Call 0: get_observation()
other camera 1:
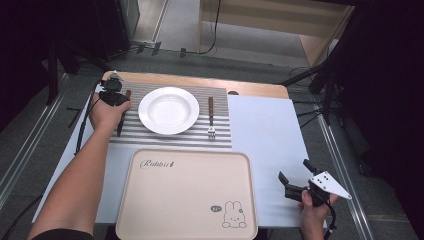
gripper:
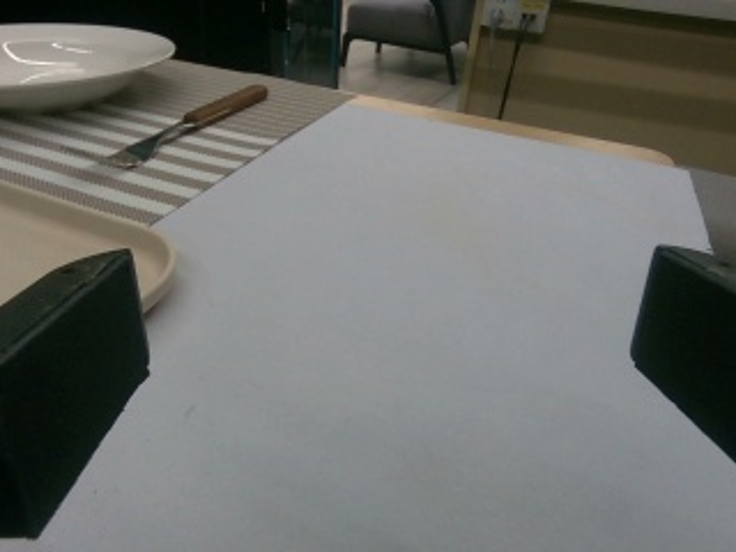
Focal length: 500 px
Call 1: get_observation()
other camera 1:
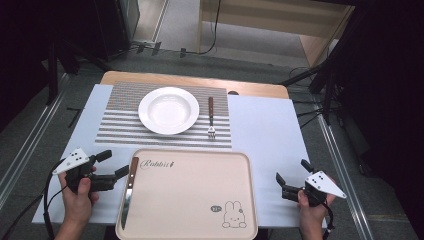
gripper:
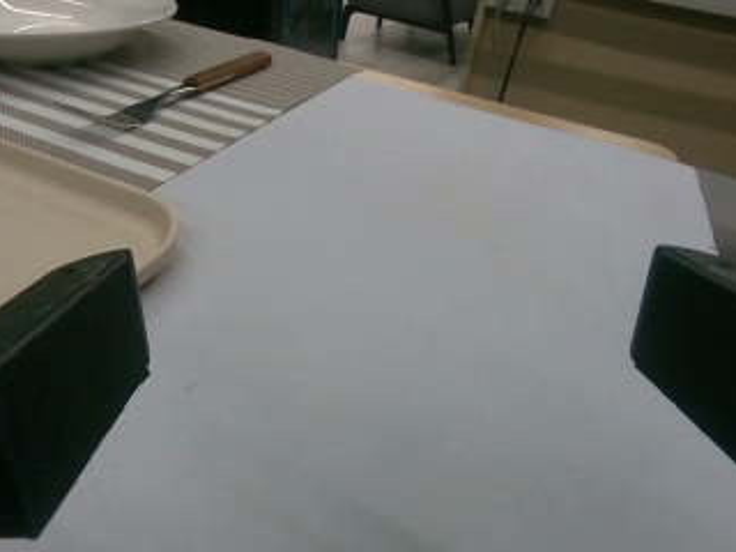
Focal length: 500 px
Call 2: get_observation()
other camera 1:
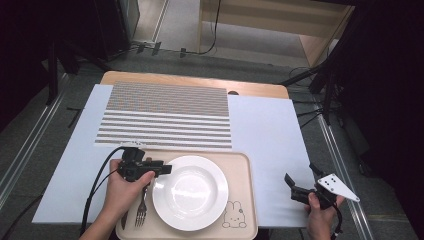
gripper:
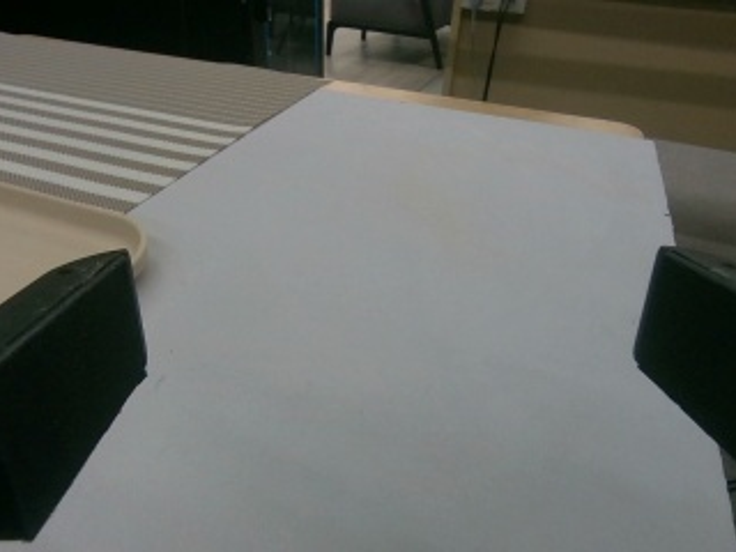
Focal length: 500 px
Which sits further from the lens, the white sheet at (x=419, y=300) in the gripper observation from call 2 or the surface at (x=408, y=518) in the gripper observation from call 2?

The white sheet at (x=419, y=300) in the gripper observation from call 2

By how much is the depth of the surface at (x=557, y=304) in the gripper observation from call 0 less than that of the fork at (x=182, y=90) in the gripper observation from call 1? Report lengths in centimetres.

12.0 centimetres

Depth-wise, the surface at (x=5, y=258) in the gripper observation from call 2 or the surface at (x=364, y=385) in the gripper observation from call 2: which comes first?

The surface at (x=364, y=385) in the gripper observation from call 2

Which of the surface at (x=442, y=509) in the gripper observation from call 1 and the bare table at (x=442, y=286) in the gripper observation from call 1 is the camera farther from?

The bare table at (x=442, y=286) in the gripper observation from call 1

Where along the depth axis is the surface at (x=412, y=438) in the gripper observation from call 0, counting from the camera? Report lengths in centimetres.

Around 16.1 centimetres

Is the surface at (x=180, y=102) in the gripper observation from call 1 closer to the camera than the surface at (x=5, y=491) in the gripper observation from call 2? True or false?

False

